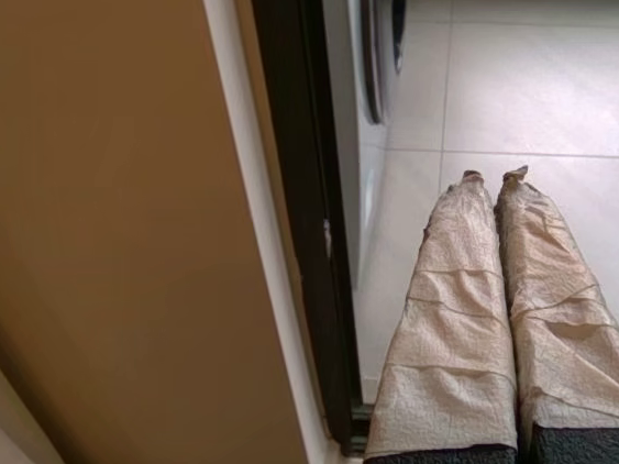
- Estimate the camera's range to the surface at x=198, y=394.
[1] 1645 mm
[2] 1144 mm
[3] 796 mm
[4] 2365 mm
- 3
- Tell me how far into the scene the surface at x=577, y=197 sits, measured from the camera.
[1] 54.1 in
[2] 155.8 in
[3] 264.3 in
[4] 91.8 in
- 1
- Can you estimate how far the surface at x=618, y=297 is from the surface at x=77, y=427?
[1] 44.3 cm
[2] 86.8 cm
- 2
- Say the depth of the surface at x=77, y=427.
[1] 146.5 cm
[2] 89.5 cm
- 2
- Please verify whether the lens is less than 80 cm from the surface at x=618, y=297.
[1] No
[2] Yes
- 1
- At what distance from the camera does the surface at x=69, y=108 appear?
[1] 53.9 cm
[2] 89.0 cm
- 1
